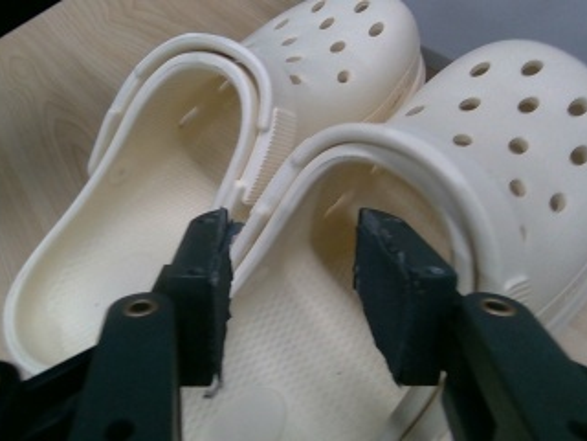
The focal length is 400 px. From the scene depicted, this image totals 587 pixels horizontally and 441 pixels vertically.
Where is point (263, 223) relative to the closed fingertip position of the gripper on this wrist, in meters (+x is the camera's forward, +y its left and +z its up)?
(0.028, 0.011, 0.005)

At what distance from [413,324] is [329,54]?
150 millimetres

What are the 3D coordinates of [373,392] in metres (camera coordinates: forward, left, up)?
(0.174, -0.034, -0.074)

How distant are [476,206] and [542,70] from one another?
0.338 ft

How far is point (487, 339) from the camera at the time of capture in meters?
0.063

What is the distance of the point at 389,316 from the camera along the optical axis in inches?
3.34

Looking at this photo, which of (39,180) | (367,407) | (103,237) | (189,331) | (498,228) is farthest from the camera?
(39,180)

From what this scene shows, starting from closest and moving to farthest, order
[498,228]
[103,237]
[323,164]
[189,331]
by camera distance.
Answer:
[189,331] → [498,228] → [323,164] → [103,237]

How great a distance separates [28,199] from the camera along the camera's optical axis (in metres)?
0.265

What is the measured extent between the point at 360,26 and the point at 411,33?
0.025 meters

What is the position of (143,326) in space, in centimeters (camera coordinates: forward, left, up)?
(6.3, 2.4, -1.7)

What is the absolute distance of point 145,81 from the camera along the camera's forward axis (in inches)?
7.06

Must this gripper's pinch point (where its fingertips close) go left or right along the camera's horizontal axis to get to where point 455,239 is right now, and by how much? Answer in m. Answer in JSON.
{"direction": "right", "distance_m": 0.043}

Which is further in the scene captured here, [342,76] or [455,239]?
[342,76]

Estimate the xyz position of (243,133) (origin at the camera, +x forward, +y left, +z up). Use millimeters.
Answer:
(148, 19, 33)

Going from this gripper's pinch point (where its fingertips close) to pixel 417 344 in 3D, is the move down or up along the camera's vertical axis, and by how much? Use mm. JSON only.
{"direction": "down", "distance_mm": 17}

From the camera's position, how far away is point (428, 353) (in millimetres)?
79

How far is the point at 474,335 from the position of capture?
0.066 m

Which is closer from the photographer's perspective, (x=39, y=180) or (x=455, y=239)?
(x=455, y=239)

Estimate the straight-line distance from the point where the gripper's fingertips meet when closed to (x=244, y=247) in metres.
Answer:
0.035

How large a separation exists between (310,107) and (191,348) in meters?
0.128

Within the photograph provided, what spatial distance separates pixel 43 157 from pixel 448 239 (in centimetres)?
29.3

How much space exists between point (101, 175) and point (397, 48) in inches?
6.20

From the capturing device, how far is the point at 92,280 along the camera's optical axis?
0.191m

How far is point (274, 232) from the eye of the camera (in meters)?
0.140

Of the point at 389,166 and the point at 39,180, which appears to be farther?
the point at 39,180

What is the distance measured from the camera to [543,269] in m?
0.139
